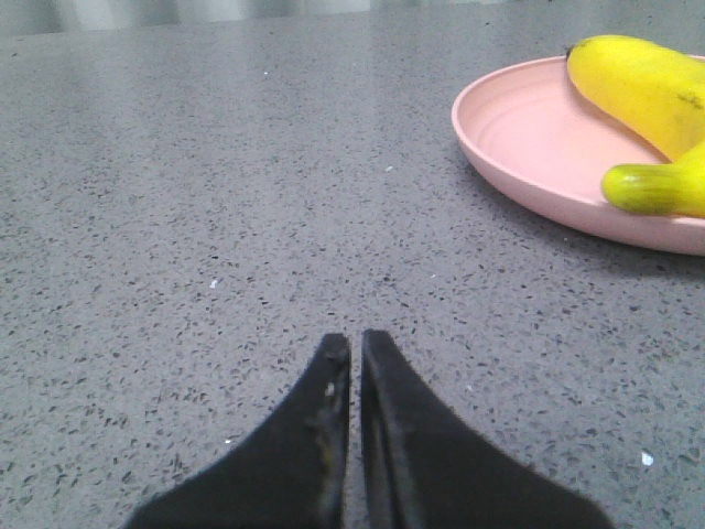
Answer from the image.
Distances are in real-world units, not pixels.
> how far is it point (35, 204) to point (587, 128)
Going straight from point (35, 204) to point (587, 128) covers 300 mm.
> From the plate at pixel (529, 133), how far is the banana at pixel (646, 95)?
Straight-line distance, the plate at pixel (529, 133) to the banana at pixel (646, 95): 61 mm.
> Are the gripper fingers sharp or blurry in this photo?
Blurry
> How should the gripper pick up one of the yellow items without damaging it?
Close the fingers gently across its narrow middle and lift it slowly.
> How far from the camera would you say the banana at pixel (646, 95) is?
Along the camera's viewing axis, the banana at pixel (646, 95) is 267 mm out.
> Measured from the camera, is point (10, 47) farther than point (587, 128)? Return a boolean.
true
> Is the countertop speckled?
Yes, it is speckled.
